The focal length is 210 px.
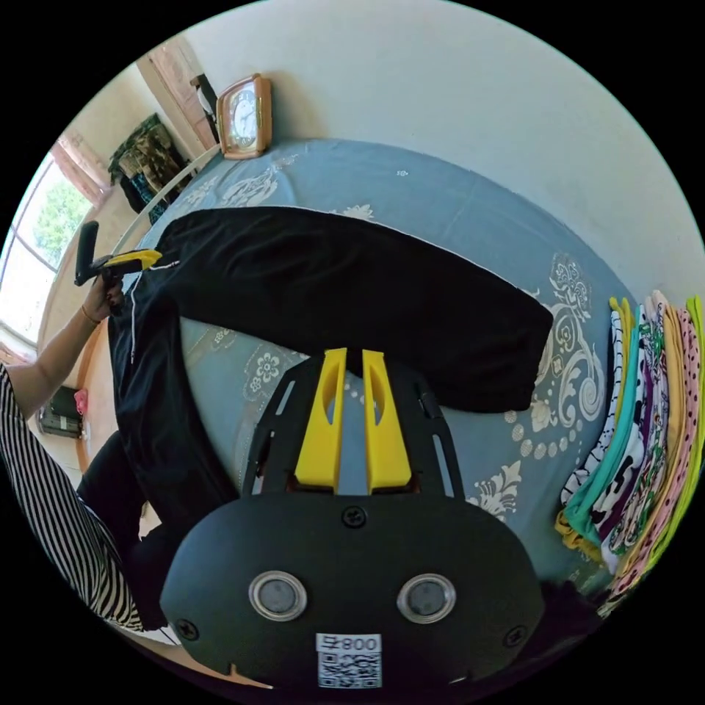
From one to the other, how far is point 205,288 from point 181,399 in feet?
0.680

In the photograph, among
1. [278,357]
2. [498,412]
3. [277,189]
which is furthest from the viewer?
[277,189]

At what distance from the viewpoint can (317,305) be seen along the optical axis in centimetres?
27.5

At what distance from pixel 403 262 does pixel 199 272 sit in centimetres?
39.7

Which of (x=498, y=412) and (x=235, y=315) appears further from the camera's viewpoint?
(x=235, y=315)

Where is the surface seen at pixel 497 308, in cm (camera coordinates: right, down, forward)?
(19.5, -6.9, 23.2)

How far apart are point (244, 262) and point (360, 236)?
0.691 feet

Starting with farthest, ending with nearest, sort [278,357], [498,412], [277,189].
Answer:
[277,189], [278,357], [498,412]

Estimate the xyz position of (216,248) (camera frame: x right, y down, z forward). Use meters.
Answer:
(-0.291, -0.237, 0.349)

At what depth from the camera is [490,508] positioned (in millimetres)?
173

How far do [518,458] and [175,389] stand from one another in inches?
20.56

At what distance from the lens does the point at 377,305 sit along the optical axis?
0.261 meters

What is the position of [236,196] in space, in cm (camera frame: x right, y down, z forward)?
(-33.2, -46.9, 42.8)

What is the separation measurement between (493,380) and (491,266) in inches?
6.86

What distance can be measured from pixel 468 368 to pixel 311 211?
37.8 cm

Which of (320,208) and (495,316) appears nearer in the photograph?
(495,316)

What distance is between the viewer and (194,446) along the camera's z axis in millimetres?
248

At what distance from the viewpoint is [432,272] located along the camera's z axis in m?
0.260

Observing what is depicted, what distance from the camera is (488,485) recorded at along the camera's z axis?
7.18 inches

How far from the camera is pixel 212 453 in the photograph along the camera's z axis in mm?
246

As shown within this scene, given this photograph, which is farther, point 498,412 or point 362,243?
point 362,243

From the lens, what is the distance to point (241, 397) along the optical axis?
265 millimetres

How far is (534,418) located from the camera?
19.2 cm
